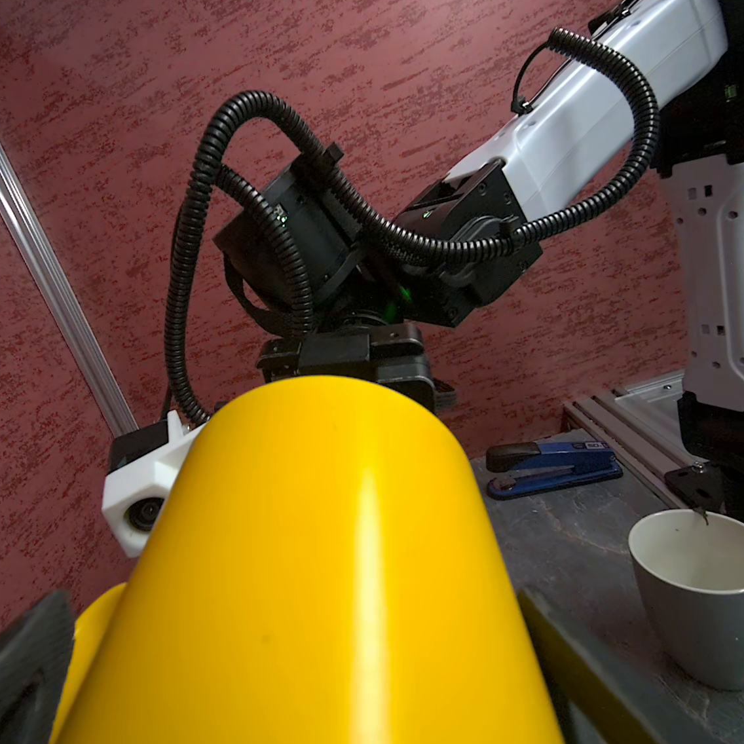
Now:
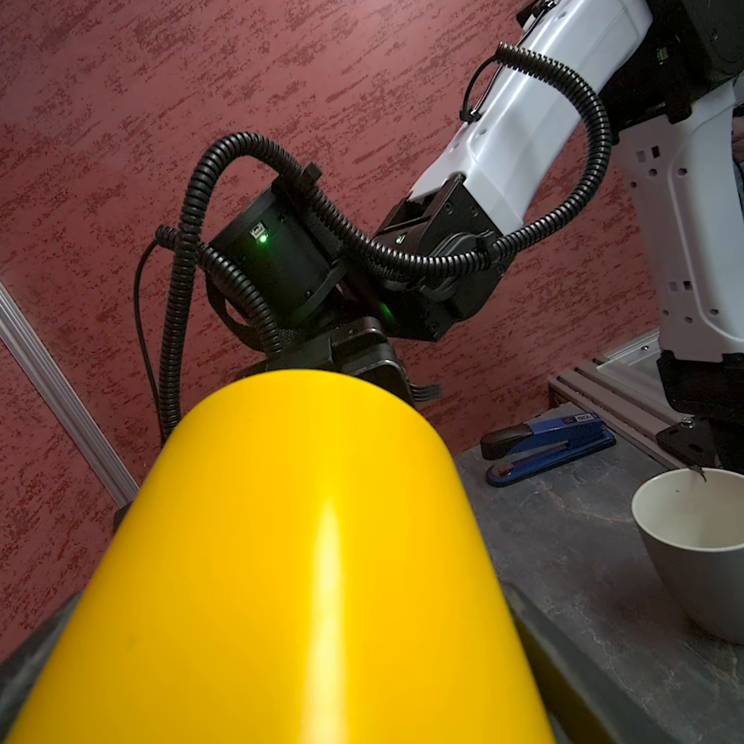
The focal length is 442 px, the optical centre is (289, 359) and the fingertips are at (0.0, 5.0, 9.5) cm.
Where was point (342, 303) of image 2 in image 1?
[359, 285]
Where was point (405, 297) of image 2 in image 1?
[424, 281]
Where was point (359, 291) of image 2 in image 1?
[377, 272]
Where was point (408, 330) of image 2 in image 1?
[425, 313]
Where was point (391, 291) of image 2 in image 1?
[410, 275]
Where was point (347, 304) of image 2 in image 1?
[364, 285]
